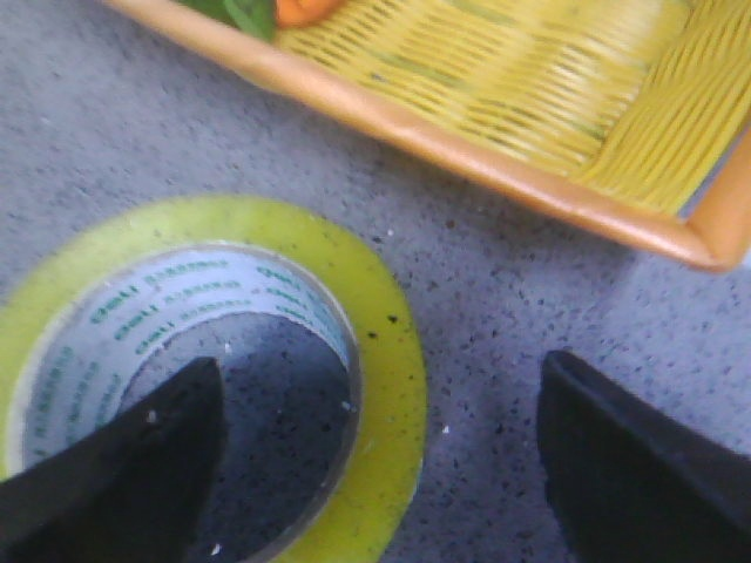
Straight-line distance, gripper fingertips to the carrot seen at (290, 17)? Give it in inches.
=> 6.9 inches.
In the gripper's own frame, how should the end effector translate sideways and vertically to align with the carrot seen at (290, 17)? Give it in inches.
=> Left by 1.2 inches, up by 3.2 inches.
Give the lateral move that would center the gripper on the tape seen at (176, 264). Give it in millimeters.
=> Left by 53 millimeters.
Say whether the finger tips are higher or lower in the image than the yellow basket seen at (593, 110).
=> Lower.
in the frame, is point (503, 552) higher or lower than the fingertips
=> Lower.
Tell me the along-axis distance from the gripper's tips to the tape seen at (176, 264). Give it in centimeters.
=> 5.0 centimeters.
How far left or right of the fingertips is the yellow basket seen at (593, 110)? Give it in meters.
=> Right by 0.080 meters.
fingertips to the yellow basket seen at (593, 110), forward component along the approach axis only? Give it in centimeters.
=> 11.6 centimeters.
